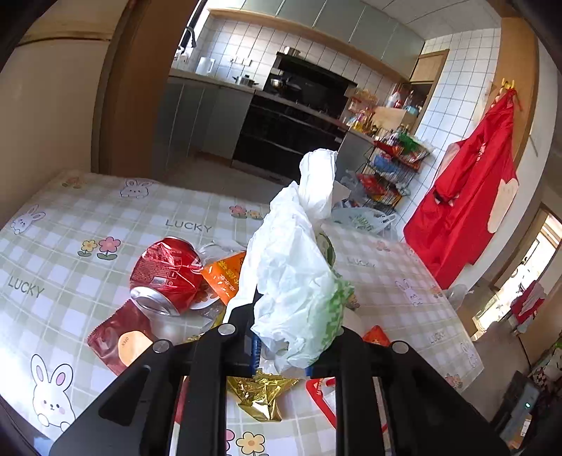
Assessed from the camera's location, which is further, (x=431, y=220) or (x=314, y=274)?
(x=431, y=220)

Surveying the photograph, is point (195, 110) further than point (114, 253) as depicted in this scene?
Yes

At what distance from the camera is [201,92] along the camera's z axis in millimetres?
1238

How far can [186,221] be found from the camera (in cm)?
39.9

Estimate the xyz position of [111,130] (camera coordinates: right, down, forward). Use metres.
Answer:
(-0.557, -0.339, 0.490)

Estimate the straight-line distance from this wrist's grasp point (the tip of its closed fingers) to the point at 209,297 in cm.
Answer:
15.4

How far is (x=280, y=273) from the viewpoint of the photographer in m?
0.076

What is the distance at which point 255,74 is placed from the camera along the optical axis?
1.919m

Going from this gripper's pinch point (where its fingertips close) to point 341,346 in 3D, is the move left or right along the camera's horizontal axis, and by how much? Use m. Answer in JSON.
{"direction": "right", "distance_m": 0.023}

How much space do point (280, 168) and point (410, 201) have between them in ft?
3.986

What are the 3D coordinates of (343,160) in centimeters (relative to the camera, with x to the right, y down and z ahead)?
(59.6, -67.7, 187.9)

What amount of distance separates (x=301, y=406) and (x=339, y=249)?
391 millimetres

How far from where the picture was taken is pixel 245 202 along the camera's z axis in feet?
1.789

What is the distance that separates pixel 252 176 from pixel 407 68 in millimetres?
2081

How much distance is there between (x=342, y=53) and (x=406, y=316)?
260.2cm

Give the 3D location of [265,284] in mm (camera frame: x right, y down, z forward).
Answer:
(-5, 19, 80)

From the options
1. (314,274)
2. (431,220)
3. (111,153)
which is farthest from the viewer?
(431,220)

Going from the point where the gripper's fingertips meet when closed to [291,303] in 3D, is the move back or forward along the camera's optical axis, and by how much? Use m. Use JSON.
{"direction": "back", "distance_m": 0.059}

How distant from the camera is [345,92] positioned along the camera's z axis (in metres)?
1.913

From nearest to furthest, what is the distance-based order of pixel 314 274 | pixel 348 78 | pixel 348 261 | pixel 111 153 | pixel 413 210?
pixel 314 274
pixel 348 261
pixel 111 153
pixel 413 210
pixel 348 78

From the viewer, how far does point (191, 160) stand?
5.621ft

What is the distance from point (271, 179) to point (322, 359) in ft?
6.796

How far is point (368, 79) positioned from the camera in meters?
1.872

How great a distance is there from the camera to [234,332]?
7.6cm

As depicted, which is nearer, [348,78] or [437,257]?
[437,257]

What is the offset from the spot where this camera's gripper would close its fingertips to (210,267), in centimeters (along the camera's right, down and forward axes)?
(-8.4, 0.8, 12.5)

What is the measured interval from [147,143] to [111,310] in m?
0.821
